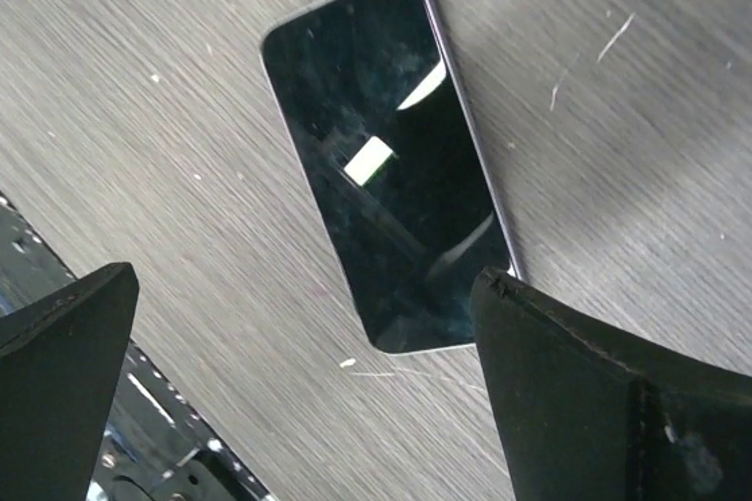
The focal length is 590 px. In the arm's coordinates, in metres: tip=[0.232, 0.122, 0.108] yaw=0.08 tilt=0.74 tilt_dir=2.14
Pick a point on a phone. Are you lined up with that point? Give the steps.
Phone: at (357, 62)
Going straight down, the gripper lands at: (392, 204)
Gap right in the picture ≈ -0.015 m
Gap up in the picture ≈ 0.054 m
Picture right, in the arm's axes = (cos(yaw), sin(yaw)) = (cos(0.08), sin(0.08)) = (0.997, 0.080)
Picture up, in the arm's axes = (-sin(yaw), cos(yaw)) = (-0.080, 0.997)
Move = gap right × picture right + gap up × picture up = -0.015 × (0.997, 0.080) + 0.054 × (-0.080, 0.997) = (-0.019, 0.053) m
Goal = tip + move = (0.232, 0.122) + (-0.019, 0.053) = (0.213, 0.175) m
Length of the move = √((-0.019)² + 0.053²) = 0.056 m
Lined up (within 0.02 m)? 0.056 ≥ 0.02, so no
